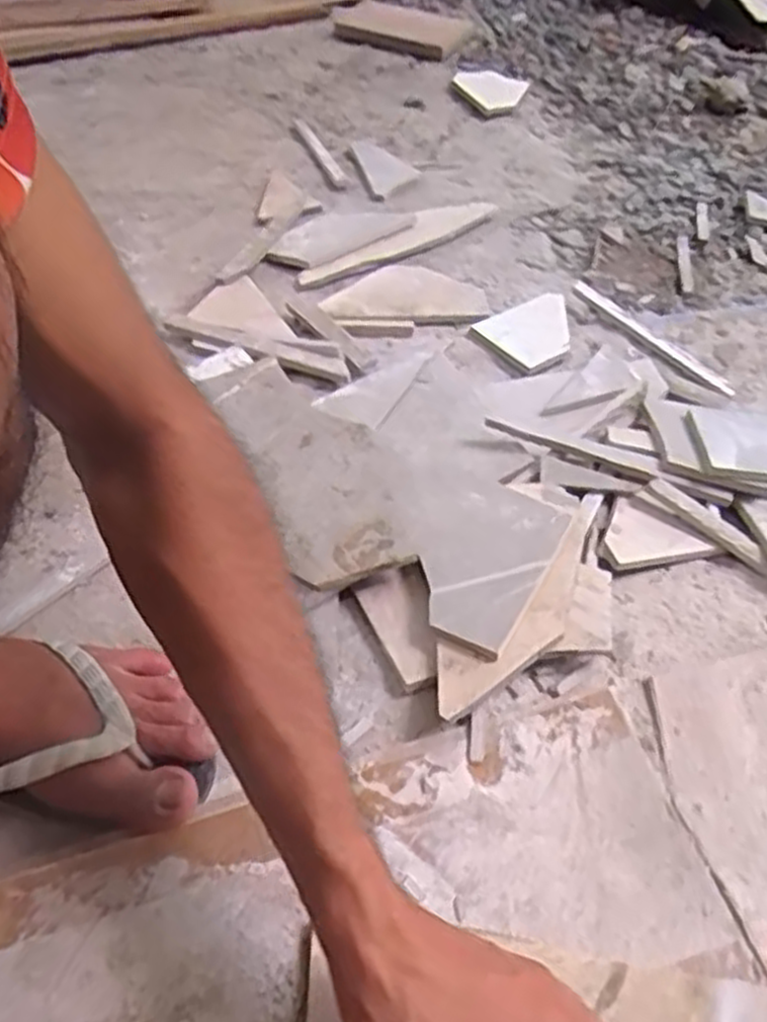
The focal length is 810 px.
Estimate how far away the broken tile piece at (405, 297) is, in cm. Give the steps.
Edges: (319, 305), (490, 309)
True size ≈ 17.5 cm
Apparent size = √((490 − 319)² + (309 − 305)²) = 171 px
Distance from the camera = focal length × true size ÷ apparent size = 810 × 17.5 ÷ 171 = 82.9 cm
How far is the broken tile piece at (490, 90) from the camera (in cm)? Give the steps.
Edges: (451, 81), (520, 102)
True size ≈ 10.3 cm
Apparent size = √((520 − 451)² + (102 − 81)²) = 72 px
Distance from the camera = focal length × true size ÷ apparent size = 810 × 10.3 ÷ 72 = 115.9 cm
